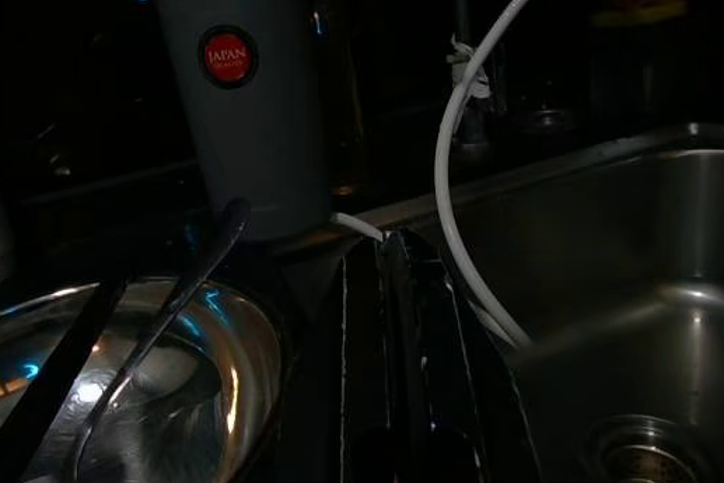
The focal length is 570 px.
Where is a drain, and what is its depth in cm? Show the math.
Pixel: (646, 461)
Endpoints: (588, 464), (710, 464)
Span in the image = 710 - 588 = 122 px
Actual span ≈ 10.1 cm
Depth = focal length × actual span / span in the image = 570 × 10.1 / 122 = 47.2 cm
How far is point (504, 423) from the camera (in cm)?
6.5
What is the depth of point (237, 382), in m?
0.199
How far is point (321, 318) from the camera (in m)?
0.080
